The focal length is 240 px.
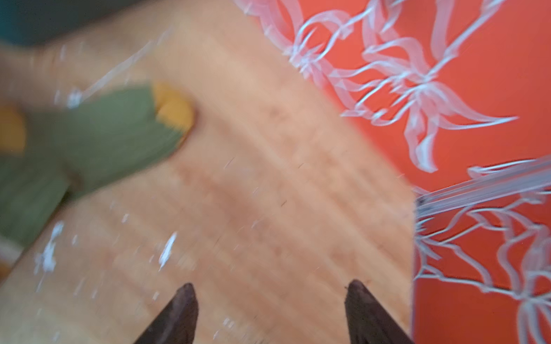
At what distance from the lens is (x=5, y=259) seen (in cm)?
17.7

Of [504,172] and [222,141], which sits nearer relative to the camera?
[222,141]

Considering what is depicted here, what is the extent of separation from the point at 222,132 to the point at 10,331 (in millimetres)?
249

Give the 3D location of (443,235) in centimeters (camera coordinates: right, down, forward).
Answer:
(37.4, 13.2, 54.0)

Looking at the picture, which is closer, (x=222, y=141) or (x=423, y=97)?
(x=222, y=141)

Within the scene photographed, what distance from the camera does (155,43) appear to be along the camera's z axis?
31.9 cm

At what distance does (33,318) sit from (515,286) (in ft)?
1.986

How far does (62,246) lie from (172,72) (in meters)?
0.225

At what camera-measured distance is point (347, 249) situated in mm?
382

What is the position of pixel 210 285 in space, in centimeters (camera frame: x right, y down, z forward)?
(-6.8, 11.1, 25.3)

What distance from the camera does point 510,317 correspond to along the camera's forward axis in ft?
1.230

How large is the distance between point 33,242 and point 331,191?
1.195 ft

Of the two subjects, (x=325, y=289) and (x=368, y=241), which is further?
(x=368, y=241)

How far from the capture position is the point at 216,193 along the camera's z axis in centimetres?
29.2

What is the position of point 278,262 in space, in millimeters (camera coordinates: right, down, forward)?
(3, 107, 306)

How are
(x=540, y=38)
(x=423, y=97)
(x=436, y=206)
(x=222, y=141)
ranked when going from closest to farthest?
1. (x=222, y=141)
2. (x=540, y=38)
3. (x=423, y=97)
4. (x=436, y=206)

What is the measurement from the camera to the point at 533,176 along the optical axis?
1.485 ft

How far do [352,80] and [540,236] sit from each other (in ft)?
1.331

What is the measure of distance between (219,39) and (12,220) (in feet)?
1.119

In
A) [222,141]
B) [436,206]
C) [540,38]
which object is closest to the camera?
[222,141]

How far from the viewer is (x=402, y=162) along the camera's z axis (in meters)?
0.572

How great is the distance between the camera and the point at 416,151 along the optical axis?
539 mm

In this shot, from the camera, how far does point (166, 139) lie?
27.9 centimetres
